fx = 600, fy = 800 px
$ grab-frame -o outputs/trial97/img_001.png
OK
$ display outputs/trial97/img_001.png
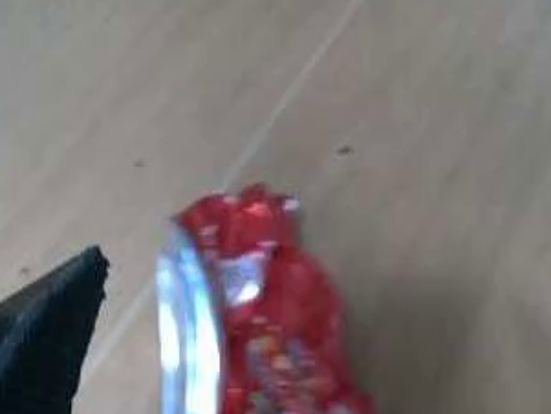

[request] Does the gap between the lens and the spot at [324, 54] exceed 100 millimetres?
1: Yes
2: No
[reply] 1
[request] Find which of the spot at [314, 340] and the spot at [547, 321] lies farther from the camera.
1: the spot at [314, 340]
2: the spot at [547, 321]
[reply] 2
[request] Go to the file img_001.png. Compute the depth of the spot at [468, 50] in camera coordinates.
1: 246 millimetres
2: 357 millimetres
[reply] 1
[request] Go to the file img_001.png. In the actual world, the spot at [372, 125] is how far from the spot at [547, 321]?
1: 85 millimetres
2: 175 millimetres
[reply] 1
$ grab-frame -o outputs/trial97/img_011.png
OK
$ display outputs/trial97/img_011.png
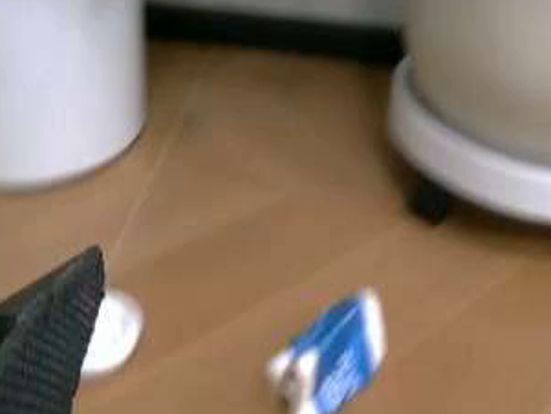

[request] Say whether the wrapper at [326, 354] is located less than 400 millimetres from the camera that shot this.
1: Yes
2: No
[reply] 2
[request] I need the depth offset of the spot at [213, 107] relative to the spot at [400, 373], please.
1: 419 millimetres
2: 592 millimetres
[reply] 1
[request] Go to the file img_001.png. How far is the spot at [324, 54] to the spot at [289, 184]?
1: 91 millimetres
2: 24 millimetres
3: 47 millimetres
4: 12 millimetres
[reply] 3
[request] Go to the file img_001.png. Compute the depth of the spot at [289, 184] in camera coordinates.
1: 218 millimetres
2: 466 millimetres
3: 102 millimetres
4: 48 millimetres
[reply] 1
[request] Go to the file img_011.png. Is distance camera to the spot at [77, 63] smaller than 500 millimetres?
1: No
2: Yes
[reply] 1
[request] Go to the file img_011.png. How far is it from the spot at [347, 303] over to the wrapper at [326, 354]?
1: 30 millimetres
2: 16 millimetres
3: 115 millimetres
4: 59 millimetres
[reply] 4
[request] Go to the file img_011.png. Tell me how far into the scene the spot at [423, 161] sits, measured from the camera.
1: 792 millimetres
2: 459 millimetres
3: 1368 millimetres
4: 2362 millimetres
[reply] 1
